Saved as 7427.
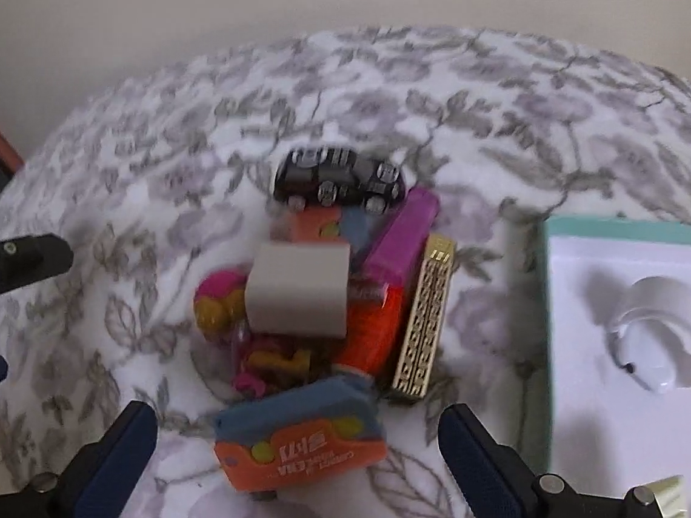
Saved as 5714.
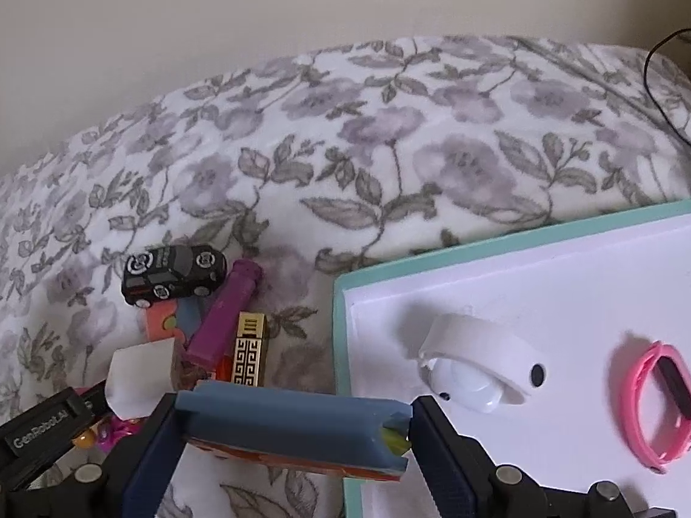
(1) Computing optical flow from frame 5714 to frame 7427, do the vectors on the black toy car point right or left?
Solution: Right.
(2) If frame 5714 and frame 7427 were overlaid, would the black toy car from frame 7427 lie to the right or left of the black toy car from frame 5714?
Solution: Right.
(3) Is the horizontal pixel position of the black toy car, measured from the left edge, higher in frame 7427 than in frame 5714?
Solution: Yes.
